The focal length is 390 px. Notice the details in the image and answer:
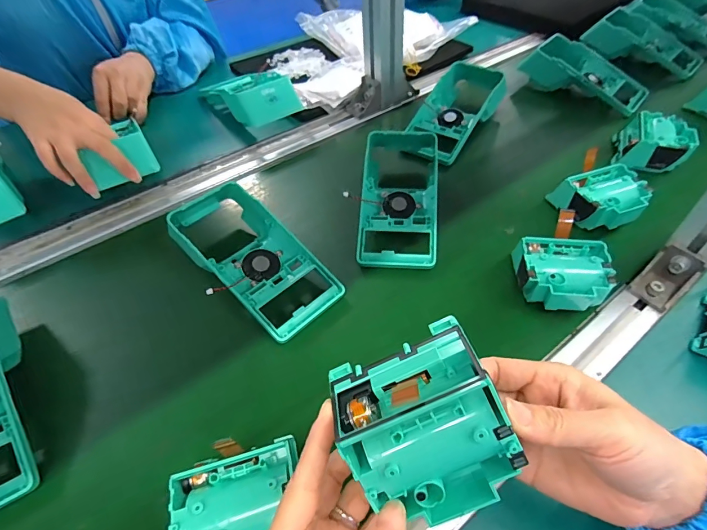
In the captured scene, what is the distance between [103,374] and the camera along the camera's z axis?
0.356 m

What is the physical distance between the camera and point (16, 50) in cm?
59.8

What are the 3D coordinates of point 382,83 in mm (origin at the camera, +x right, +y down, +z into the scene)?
(44, -257, 582)

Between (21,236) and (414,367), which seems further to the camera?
(21,236)

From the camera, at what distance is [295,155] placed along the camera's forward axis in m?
0.546

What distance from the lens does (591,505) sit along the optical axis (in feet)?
0.597

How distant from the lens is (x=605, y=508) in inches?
7.03

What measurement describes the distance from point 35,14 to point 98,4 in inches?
3.20

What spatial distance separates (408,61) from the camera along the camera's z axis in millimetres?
655

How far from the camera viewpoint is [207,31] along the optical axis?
2.500ft

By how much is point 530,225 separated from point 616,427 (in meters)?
0.292

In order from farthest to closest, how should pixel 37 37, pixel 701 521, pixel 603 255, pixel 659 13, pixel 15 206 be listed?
pixel 659 13
pixel 37 37
pixel 15 206
pixel 603 255
pixel 701 521

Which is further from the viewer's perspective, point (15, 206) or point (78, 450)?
point (15, 206)

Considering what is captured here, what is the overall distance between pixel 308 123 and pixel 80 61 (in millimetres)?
360

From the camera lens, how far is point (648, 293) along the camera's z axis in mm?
342

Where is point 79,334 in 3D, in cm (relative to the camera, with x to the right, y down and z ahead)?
(-25.3, 6.6, 37.9)

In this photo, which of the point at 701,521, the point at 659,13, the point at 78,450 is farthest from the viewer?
the point at 659,13

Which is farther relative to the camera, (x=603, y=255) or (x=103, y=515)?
(x=603, y=255)

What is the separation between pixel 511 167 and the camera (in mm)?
532

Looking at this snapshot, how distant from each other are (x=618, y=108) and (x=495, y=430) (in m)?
0.592

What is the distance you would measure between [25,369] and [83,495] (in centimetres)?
13.1

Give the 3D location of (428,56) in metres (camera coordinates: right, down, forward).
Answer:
(0.131, -0.350, 0.687)

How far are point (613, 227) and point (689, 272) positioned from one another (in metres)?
0.084
